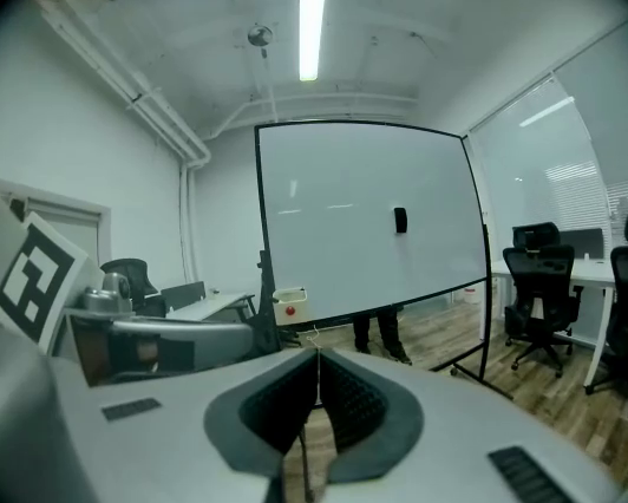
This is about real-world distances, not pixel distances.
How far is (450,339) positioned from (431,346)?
0.269 m

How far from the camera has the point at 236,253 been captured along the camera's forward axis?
8.172 feet

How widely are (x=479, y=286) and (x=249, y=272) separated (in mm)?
3600

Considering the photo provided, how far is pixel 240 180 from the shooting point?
8.300 feet

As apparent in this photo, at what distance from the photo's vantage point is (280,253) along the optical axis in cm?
70.1

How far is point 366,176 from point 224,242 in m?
2.332

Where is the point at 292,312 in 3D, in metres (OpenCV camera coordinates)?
(-0.074, 0.204, 0.575)

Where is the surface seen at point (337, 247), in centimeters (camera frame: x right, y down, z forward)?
(9.4, -1.7, 72.3)

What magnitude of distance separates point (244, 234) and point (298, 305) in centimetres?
220.1

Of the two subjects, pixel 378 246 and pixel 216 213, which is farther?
pixel 216 213

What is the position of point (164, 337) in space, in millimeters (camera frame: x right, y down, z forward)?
(-84, 47, 76)

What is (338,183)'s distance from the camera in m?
0.734

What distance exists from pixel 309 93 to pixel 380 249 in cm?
276.6

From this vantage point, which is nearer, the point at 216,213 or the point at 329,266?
the point at 329,266

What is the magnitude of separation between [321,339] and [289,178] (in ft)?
6.945

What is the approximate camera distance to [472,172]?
827mm

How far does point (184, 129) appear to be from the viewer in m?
1.623

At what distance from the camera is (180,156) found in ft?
6.953

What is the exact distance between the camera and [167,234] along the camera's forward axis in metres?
1.894

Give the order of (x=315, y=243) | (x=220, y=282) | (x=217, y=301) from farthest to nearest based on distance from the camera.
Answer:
1. (x=220, y=282)
2. (x=217, y=301)
3. (x=315, y=243)

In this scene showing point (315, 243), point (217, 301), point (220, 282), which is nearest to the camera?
point (315, 243)

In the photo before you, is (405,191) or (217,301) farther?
(217,301)

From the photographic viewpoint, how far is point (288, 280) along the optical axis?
70.0 cm
